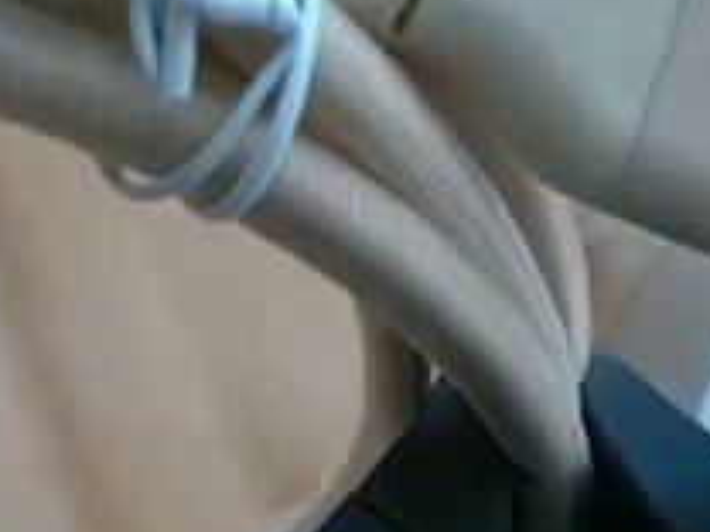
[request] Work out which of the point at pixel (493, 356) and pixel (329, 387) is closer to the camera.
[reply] The point at pixel (493, 356)
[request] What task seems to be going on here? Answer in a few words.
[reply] Possibly handling bundled cables or tubes.
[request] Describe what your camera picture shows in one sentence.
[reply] A blurry close-up shows several thick beige tubes or cables bundled with a pale blue tie, with beige surfaces around them and dark parts at the bottom.
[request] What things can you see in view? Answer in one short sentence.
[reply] I can see thick beige tubes or cables, a pale blue tie looped around them, smooth beige surfaces and some dark parts near the bottom.
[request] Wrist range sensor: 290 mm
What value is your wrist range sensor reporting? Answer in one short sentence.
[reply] My wrist range sensor reads 290 mm.
